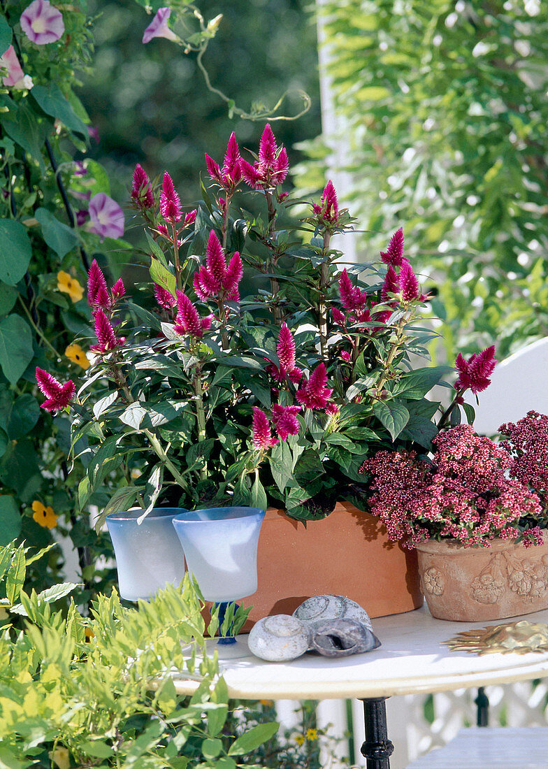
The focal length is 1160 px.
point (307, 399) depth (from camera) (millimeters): 1226
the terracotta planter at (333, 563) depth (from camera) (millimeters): 1344
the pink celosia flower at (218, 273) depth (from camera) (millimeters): 1234
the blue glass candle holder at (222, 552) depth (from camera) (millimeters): 1215
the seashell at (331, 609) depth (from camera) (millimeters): 1251
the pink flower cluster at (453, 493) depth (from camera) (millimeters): 1265
